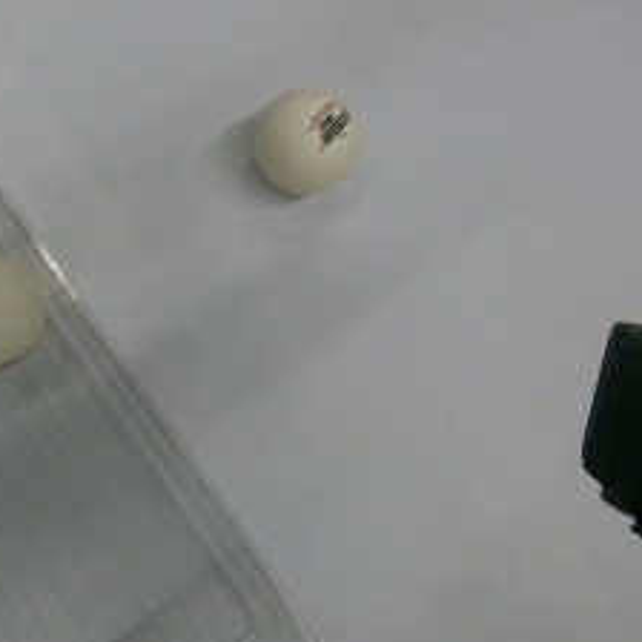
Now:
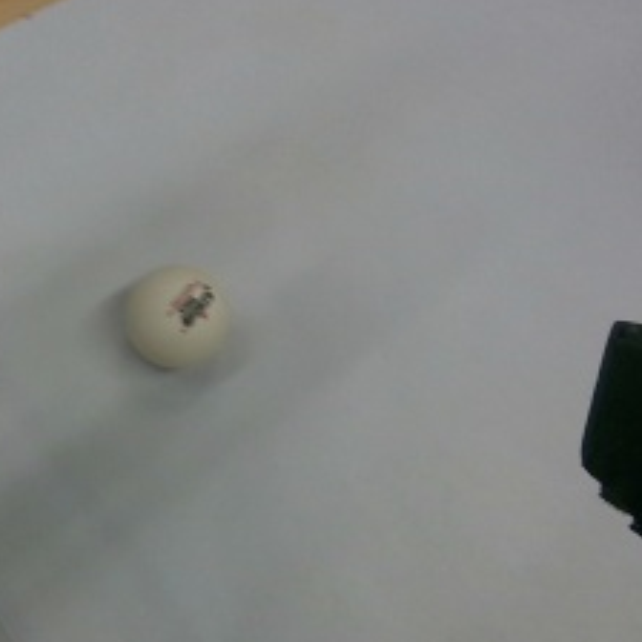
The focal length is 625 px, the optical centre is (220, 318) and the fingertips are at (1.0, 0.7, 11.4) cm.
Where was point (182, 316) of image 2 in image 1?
[321, 133]
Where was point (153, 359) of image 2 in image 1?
[279, 183]
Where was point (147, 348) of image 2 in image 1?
[276, 168]
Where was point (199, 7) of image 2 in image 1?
out of view
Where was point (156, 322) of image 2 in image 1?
[292, 139]
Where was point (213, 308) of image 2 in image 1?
[348, 129]
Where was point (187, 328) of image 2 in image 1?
[325, 145]
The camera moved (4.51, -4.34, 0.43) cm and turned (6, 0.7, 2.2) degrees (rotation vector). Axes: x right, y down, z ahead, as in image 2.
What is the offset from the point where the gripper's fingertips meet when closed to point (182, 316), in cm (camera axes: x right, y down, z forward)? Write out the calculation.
In image 1: (321, 133)
Lens distortion: small
Without the rotation = (321, 133) rotated by (-6, -0.7, -2.2) degrees = (305, 199)
Shift in x = 305 - 182 = 123 px
Pixels from centre = 305 - 220 = 85 px
Depth = (focal length * move right - pixels from centre * move ahead) / shift = (625 * 4.51 - 85 * 0.43) / 123 = (2818.75 - 36.55) / 123 = 2782.2 / 123 = 22.6 cm
Right of the camera = (x - centre x) * depth / focal length = (182 - 220) * 22.6 / 625 = -1.4 cm
Down from the camera = (y - centre y) * depth / focal length = (316 - 318) * 22.6 / 625 = -0.1 cm
From the fingertips = (right, down, depth) - fingertips = (-1.4, -0.1, 22.6) - (1.0, 0.7, 11.4) = (-2.4, -0.8, 11.2) cm
Between the fingers? no
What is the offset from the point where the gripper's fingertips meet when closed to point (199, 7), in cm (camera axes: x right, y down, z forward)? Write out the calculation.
In image 1: out of view, so can't triangulate
Estimated depth ~ 32.2 cm
Right of the camera ~ -1.1 cm
Down from the camera ~ -16.2 cm
From the fingertips = (right, down, depth) - fingertips = (-1.1, -16.2, 32.2) - (1.0, 0.7, 11.4) = (-2.1, -16.9, 20.8) cm
Between the fingers? no
